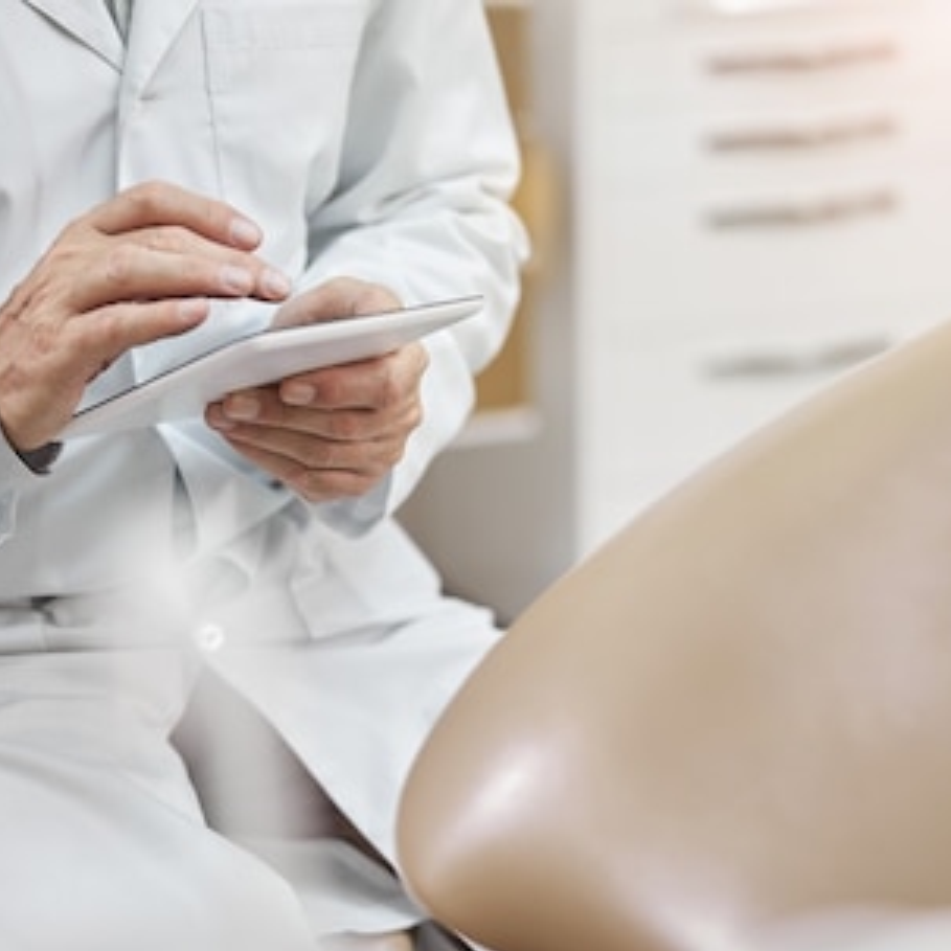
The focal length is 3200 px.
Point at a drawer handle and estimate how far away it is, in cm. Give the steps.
Pixel: (795, 362)
Opposite edges: (704, 371), (889, 346)
Size in the image = sqrt((889 - 704)**2 + (371 - 346)**2) = 187 px
Actual size ~ 16.4 cm
Depth = focal length * actual size / size in the image = 3200 * 16.4 / 187 = 280.6 cm
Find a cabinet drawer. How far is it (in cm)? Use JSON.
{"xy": [795, 246], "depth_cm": 286.6}
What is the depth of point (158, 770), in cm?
246.7
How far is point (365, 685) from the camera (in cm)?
265.2
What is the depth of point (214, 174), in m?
2.43
